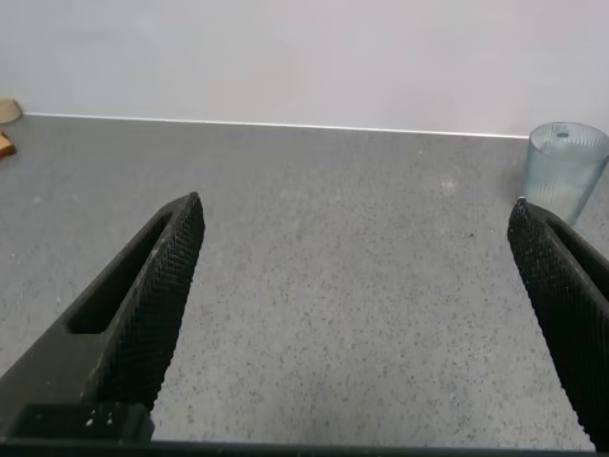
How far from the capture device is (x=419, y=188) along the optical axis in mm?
583

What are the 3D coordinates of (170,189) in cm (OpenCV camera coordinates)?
(-21.3, -6.2, 66.4)

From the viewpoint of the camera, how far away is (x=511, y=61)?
57.3 cm

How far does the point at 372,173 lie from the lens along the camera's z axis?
0.624 meters

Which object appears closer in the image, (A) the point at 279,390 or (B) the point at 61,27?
(A) the point at 279,390

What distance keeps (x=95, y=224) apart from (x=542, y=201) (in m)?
0.610

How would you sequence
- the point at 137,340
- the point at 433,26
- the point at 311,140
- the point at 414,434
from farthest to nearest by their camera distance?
1. the point at 311,140
2. the point at 433,26
3. the point at 414,434
4. the point at 137,340

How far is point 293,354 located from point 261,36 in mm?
507

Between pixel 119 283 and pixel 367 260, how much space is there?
42.9cm

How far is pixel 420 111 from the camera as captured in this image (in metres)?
0.665

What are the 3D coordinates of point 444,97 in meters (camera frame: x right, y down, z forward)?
(0.222, -0.207, 0.637)

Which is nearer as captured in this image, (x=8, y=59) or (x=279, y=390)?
(x=279, y=390)

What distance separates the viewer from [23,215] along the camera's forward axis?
26.08 inches

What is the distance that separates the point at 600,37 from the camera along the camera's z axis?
0.520 m

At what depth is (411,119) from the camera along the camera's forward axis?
681 millimetres

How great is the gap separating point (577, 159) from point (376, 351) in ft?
1.061

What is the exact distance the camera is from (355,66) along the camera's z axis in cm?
65.0

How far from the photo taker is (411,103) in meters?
0.660

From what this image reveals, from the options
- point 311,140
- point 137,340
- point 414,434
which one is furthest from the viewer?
point 311,140

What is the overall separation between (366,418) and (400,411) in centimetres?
3.1

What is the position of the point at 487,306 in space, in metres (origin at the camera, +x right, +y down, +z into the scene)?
(0.196, 0.083, 0.429)

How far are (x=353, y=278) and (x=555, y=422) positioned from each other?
0.237 meters

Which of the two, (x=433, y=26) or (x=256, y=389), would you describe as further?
(x=433, y=26)
